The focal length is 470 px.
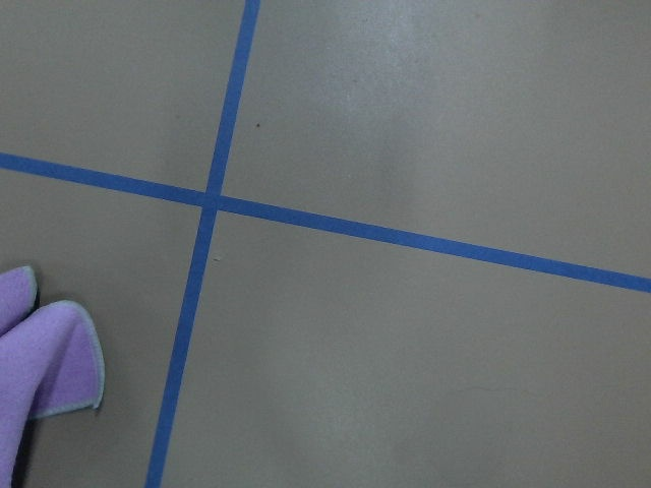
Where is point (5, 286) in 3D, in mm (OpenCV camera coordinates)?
(-194, 26, 283)

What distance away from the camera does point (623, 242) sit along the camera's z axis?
0.335 meters

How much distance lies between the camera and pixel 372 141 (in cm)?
32.5

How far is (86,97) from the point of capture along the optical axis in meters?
0.313

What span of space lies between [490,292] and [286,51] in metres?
0.218

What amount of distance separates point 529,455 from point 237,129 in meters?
0.304

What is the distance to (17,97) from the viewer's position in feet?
1.017

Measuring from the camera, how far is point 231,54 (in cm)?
31.9

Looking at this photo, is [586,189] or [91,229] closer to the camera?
[91,229]

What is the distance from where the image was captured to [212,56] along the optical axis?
31.8 centimetres

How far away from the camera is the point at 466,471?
32.6 centimetres

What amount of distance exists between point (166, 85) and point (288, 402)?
229 mm

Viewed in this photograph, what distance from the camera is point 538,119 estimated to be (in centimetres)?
33.2

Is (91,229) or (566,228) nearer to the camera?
(91,229)

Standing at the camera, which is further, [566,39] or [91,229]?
[566,39]

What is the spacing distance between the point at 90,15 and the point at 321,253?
22.3 centimetres

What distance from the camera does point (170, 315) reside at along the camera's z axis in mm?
315

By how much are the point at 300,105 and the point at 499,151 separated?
0.469 feet

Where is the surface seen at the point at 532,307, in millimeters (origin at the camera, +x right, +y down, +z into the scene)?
(144, 46, 330)

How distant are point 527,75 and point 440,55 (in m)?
0.063

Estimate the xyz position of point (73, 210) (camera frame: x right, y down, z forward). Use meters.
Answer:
(-0.168, -0.021, 0.311)
